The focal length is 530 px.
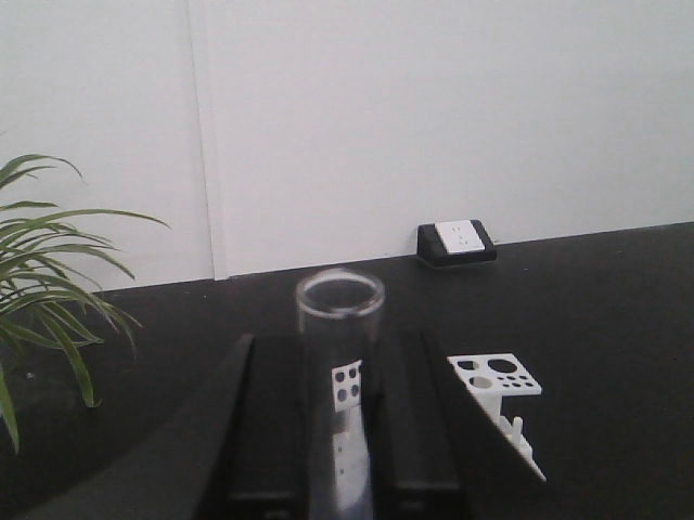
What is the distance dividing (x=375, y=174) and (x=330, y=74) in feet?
0.731

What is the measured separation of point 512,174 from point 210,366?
798 mm

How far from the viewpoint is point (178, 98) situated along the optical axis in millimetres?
949

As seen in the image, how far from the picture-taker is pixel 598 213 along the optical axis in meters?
1.319

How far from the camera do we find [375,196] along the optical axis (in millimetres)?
1123

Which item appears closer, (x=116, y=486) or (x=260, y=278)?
(x=116, y=486)

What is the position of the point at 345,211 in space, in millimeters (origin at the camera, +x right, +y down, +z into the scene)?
(21, -52, 1113)

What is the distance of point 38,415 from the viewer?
2.157 ft

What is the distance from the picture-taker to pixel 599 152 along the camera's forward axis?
126.2 cm

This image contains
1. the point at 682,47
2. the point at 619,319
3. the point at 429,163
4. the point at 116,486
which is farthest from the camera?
the point at 682,47

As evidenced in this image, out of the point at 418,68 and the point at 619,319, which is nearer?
the point at 619,319

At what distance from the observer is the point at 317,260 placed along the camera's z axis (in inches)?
44.40

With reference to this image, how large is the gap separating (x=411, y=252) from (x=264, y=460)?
112.4cm

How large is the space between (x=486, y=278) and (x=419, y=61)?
45.0 cm

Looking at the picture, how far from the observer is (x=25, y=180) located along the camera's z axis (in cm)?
91.2

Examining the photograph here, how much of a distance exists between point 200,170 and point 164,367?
0.390 meters

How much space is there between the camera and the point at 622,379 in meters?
0.726

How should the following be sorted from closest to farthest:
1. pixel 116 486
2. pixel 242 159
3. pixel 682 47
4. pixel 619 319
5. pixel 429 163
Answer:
pixel 116 486 → pixel 619 319 → pixel 242 159 → pixel 429 163 → pixel 682 47

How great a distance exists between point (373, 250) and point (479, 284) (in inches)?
9.56

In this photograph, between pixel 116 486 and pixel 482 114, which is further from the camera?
pixel 482 114

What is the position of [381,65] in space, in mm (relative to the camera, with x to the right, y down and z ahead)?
(89, -333, 1042)

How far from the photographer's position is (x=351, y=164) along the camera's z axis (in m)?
1.085

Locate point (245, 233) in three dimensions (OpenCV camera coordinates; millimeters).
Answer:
(-178, -6, 1062)
